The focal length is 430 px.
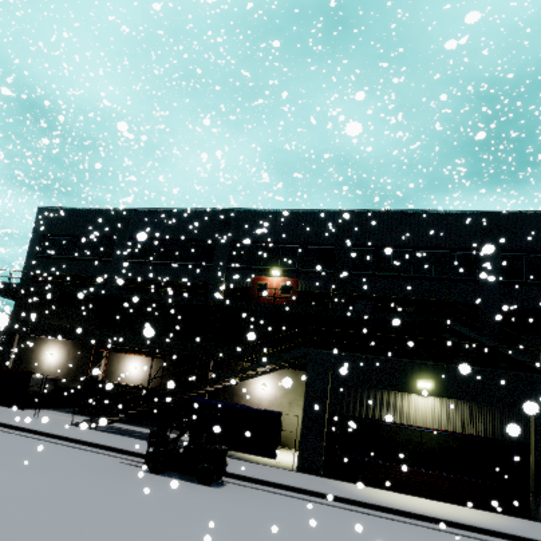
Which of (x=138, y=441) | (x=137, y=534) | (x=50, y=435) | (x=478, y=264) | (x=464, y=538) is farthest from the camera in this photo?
(x=478, y=264)

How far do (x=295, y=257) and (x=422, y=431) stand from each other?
14.2m

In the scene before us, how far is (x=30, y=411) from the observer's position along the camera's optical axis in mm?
22344

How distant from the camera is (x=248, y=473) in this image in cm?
1467

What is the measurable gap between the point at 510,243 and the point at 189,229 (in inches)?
778

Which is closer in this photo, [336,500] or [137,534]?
[137,534]

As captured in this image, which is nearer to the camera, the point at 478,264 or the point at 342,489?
the point at 342,489

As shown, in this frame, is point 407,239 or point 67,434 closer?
point 67,434

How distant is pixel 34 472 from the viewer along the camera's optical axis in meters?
11.0

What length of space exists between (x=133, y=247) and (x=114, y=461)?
19609 mm

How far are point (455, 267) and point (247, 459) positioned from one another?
1650 centimetres

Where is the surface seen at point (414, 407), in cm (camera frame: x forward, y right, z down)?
(1706, 546, 538)

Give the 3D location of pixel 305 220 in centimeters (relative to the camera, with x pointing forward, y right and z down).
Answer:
(2897, 214, -319)

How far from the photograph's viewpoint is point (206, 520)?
31.4 ft

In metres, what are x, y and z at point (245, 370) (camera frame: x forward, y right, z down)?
(18.83, -1.19, 4.50)

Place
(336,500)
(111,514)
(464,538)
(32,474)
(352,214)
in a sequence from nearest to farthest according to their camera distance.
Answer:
(111,514) < (32,474) < (464,538) < (336,500) < (352,214)

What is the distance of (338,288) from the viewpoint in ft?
88.5

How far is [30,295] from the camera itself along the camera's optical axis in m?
31.2

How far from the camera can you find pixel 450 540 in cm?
1168

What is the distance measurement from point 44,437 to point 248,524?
34.3 ft

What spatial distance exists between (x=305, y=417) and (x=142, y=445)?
6.83m

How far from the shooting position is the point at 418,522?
12.7 meters

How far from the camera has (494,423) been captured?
16446 mm
